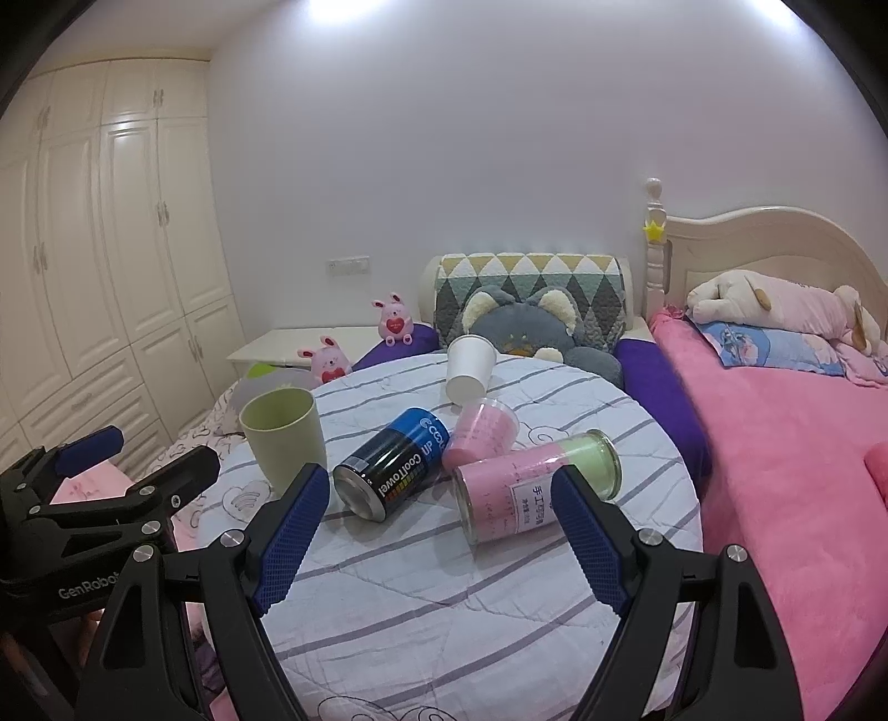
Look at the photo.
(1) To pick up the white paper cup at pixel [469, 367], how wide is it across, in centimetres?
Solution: 5.9 cm
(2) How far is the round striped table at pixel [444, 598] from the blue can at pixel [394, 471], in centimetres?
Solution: 11.6 cm
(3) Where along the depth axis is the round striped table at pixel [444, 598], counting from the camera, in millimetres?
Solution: 215 mm
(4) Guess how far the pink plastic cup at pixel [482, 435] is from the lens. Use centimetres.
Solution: 31.1 cm
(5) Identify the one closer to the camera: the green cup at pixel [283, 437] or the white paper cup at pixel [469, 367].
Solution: the green cup
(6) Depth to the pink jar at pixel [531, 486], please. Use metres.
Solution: 0.237 m
